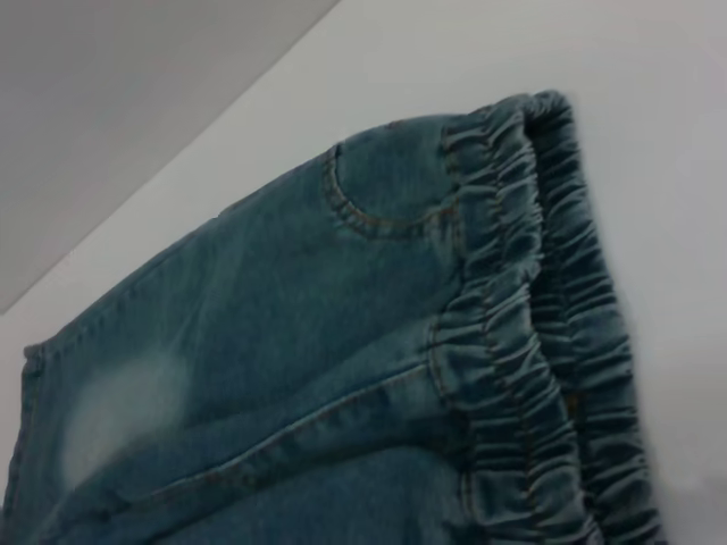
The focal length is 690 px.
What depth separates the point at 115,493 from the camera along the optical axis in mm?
415

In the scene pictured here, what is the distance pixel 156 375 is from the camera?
0.444 meters

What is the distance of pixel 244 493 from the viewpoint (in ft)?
1.126

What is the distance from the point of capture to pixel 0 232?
584 mm

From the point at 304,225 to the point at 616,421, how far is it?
19.7 cm

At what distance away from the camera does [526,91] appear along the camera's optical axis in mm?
311

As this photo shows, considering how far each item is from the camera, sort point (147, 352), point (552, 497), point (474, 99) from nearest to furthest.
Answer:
1. point (552, 497)
2. point (474, 99)
3. point (147, 352)

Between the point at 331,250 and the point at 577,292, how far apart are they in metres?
0.137

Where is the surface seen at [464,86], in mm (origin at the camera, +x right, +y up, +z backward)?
(46, 91, -339)

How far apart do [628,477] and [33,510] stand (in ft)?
1.472

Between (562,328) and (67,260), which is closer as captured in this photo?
(562,328)

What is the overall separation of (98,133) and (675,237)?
40.9 centimetres

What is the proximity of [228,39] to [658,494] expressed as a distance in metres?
0.366

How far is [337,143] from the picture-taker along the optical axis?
374 millimetres

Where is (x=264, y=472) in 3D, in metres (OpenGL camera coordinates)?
(-0.052, -0.097, -0.335)

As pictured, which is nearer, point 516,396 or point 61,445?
point 516,396

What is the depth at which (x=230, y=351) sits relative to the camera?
393 millimetres

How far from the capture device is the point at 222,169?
483mm

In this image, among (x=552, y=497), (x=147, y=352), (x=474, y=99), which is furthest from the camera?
(x=147, y=352)

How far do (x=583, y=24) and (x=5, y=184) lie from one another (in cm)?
44.1

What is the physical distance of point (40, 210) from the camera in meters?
0.570

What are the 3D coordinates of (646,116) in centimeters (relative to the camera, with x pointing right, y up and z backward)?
(10.6, 6.0, -26.7)

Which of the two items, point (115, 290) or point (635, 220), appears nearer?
point (635, 220)
